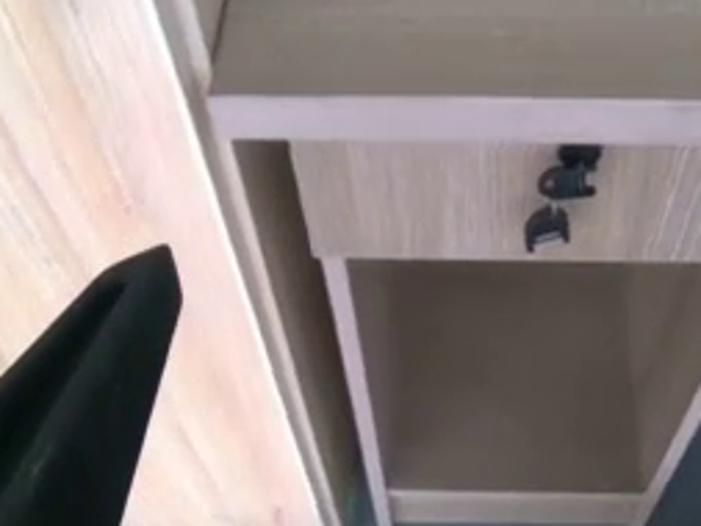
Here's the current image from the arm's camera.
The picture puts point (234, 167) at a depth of 481 mm.
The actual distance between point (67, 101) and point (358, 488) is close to 691 mm.
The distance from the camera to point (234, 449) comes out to 787 mm.
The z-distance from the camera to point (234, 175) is 488 mm.
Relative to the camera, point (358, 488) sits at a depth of 1032 mm.
